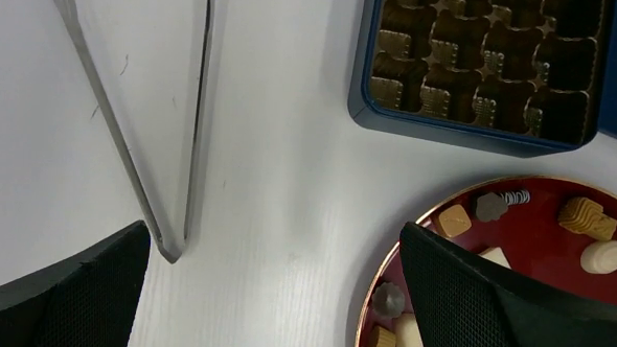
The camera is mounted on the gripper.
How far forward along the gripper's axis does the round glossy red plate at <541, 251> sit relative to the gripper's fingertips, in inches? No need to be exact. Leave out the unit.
4
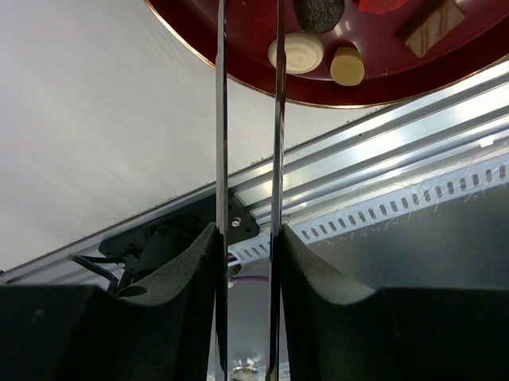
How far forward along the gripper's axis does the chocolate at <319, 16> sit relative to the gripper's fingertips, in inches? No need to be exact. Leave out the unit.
5
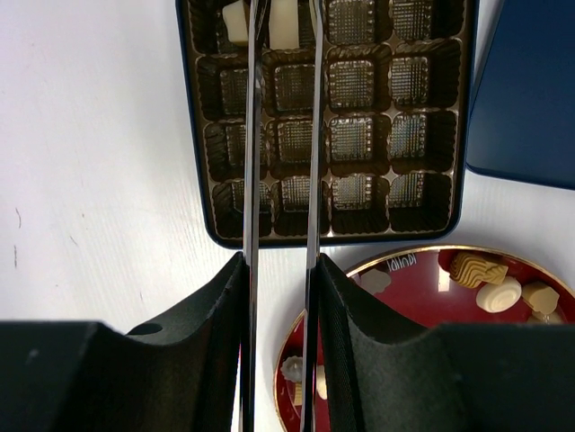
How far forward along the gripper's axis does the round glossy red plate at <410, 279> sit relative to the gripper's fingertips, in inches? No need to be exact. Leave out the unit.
3
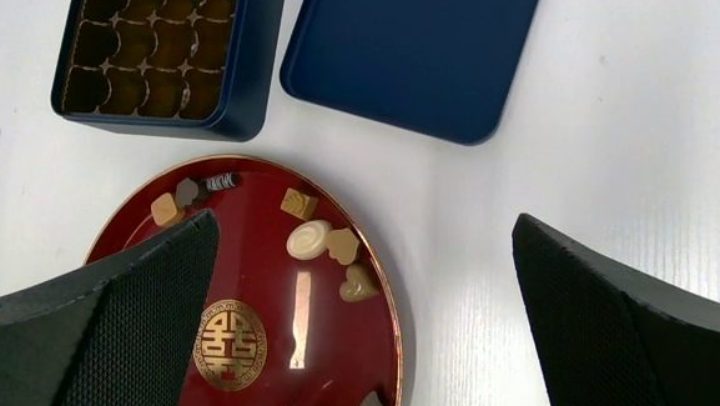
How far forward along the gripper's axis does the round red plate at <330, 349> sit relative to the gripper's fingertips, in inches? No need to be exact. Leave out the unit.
2
